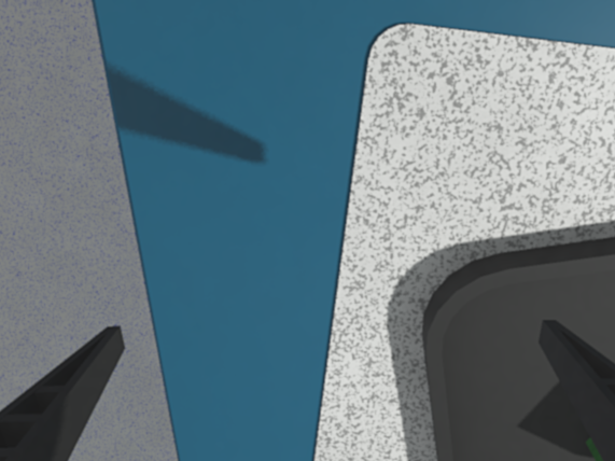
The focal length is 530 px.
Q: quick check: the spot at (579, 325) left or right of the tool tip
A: right
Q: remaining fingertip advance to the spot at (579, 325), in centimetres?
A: 6.3
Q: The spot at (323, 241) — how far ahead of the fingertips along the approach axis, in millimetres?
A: 71
